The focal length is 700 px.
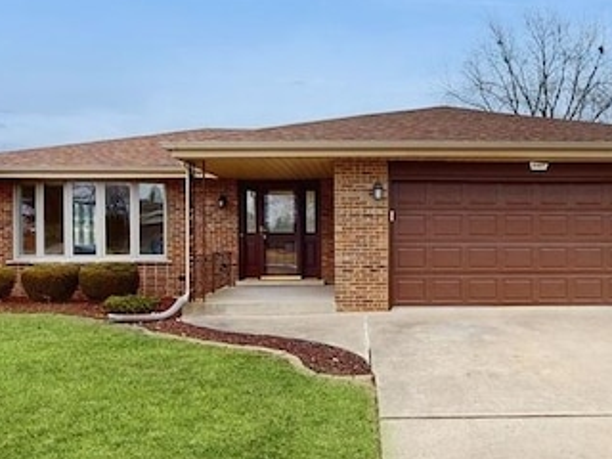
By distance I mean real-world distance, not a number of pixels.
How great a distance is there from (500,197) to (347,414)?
22.0 ft

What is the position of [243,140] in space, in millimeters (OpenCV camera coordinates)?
(-909, -1336, 10798)

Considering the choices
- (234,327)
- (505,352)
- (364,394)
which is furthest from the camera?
(234,327)

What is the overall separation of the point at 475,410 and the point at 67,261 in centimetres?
1064

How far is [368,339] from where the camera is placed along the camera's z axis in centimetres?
852

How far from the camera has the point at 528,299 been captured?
11159mm

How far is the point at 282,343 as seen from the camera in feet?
26.5

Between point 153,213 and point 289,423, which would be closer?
point 289,423

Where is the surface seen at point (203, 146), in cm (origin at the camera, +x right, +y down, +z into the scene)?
(-151, -125, 1087)

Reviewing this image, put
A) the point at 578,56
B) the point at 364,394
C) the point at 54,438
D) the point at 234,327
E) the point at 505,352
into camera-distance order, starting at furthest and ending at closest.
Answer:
the point at 578,56 → the point at 234,327 → the point at 505,352 → the point at 364,394 → the point at 54,438

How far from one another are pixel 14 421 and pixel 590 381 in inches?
191

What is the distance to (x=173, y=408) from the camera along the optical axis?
17.9ft

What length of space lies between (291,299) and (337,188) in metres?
2.04

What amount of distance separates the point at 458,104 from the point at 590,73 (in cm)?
644

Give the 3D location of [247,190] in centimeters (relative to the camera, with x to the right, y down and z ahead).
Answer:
(-117, -80, 1480)

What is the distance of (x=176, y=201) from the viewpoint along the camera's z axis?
14.2 meters

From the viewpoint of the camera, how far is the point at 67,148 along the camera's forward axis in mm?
15585

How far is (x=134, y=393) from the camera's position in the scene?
5884 mm

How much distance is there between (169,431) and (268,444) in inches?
29.7

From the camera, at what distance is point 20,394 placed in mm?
5869

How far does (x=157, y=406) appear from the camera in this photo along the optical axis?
5515 millimetres

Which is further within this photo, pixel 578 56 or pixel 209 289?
pixel 578 56

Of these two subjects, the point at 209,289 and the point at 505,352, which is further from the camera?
the point at 209,289
